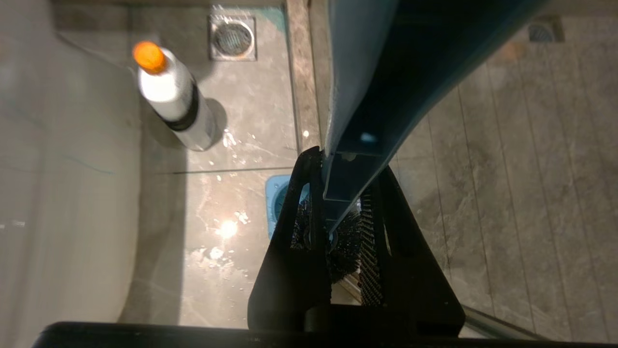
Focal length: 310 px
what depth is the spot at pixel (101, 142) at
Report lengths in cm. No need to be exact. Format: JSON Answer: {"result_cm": 48}
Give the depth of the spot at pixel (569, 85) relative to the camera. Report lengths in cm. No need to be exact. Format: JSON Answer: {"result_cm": 73}
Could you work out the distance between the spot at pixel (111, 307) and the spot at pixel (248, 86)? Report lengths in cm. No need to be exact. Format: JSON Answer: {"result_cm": 47}
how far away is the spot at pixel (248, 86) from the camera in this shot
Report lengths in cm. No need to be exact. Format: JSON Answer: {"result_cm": 65}
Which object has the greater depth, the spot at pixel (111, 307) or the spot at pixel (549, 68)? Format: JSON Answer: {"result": "spot at pixel (549, 68)"}
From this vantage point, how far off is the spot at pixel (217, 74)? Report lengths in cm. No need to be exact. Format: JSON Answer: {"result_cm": 64}
